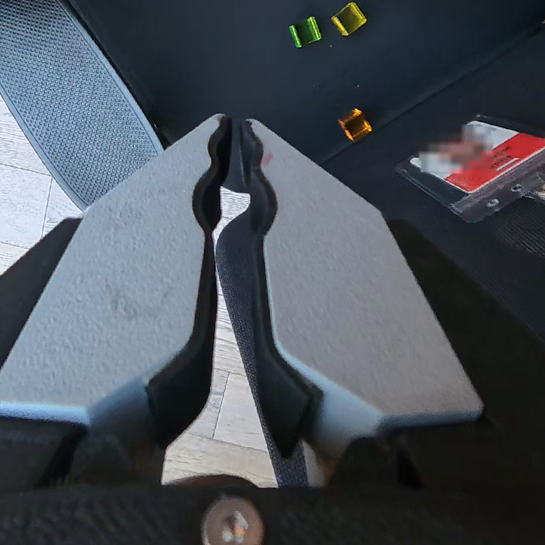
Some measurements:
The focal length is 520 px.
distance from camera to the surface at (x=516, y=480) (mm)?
Close to 65 millimeters.
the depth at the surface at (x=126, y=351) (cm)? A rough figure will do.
It's roughly 7 centimeters from the lens.
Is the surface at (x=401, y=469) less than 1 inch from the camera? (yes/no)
No.
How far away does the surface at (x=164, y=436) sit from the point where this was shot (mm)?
Roughly 79 millimeters.
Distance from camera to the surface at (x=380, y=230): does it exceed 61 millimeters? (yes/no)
Yes.
